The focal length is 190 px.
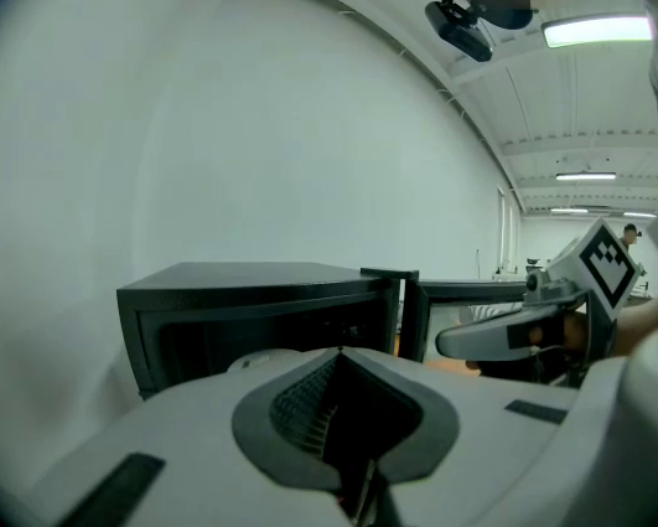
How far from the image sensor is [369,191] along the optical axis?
0.894 m

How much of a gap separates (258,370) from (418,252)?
1241mm

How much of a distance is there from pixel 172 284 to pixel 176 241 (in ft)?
1.577

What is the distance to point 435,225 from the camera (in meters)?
1.244

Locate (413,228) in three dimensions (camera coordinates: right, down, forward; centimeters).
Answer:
(53.0, -21.9, 109.9)

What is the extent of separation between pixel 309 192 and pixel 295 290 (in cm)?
60.9

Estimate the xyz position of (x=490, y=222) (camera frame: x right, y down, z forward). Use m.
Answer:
(2.253, -0.568, 2.069)

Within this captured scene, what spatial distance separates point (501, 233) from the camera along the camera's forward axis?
2.475m

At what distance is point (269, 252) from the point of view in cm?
67.6

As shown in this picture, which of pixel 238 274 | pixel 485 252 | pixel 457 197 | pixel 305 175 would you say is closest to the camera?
pixel 238 274

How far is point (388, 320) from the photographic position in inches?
12.12

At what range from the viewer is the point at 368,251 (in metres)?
0.918

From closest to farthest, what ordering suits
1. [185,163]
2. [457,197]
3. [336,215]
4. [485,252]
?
1. [185,163]
2. [336,215]
3. [457,197]
4. [485,252]

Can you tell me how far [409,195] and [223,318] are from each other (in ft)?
3.859

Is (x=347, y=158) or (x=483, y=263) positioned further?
(x=483, y=263)

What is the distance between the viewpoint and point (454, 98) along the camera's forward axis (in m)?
1.286

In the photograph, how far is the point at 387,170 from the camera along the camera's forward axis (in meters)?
0.949

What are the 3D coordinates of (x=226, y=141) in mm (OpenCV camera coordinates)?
(-369, -425, 549)

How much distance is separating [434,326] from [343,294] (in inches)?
6.76

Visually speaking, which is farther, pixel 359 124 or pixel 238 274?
pixel 359 124

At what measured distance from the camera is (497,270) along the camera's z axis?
2350 mm

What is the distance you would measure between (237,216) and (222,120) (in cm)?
36.3

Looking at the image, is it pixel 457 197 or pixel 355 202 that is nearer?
pixel 355 202
